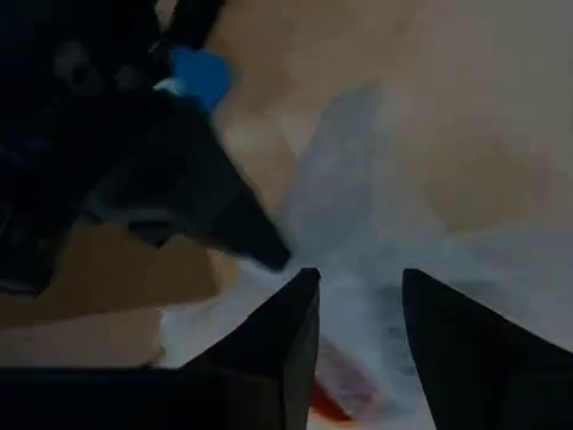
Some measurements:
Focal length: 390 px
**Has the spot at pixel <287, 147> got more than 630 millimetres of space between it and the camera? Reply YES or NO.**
NO

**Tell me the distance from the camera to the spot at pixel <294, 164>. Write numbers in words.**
Four hundred one millimetres

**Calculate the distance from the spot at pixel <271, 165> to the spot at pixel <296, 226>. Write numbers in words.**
Eighty millimetres

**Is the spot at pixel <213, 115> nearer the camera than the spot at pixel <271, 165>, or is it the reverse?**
The spot at pixel <271, 165>

